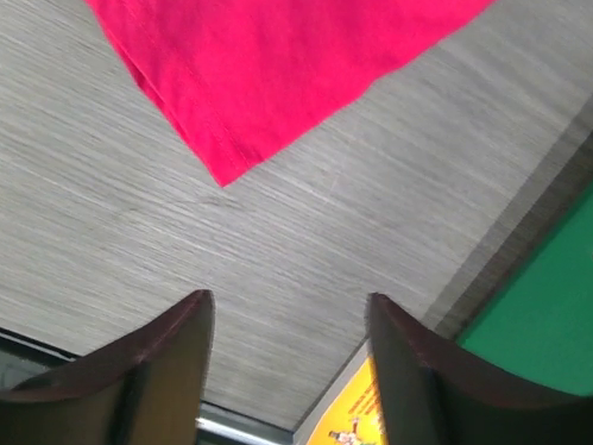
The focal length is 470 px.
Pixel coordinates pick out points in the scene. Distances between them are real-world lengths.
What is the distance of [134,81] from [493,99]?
0.644 ft

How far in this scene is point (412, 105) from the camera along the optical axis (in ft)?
0.866

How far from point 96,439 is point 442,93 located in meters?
0.248

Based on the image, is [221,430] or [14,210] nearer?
[14,210]

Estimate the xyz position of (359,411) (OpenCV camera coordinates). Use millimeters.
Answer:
(46, 139, 337)

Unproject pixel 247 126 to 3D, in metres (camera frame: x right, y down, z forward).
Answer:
(-0.027, -0.052, 0.257)

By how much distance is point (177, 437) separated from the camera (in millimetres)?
111

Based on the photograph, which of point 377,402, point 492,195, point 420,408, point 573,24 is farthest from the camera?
point 377,402

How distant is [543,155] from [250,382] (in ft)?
0.820

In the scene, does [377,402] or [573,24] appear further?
[377,402]

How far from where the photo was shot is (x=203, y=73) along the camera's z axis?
24.3 centimetres

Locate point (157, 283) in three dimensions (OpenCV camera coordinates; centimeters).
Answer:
(-9.0, 4.0, 30.0)

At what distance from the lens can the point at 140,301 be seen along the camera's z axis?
0.304 meters

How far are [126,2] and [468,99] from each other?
0.185m

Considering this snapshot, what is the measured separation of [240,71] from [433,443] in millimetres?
208

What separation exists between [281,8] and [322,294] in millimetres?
174

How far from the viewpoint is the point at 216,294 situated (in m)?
0.306

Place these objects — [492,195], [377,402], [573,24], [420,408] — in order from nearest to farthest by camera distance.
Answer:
[420,408]
[573,24]
[492,195]
[377,402]

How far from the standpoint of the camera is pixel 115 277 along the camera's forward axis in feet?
0.969

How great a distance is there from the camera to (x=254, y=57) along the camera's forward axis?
0.243 meters

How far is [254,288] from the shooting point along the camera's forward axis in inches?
12.06

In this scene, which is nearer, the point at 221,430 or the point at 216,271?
the point at 216,271

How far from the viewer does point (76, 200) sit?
272 mm
